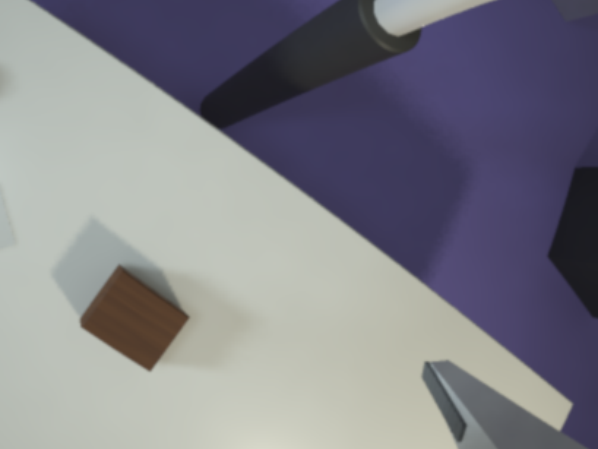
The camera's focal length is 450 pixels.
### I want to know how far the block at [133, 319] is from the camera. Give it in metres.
approx. 0.332 m

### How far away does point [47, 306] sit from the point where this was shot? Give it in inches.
approx. 12.8 in

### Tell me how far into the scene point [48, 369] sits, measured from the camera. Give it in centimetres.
approx. 32.6 cm

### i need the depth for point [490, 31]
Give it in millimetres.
approx. 1444 mm

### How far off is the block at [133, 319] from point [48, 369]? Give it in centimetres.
approx. 9.5 cm

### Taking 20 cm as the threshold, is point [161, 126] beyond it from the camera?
yes

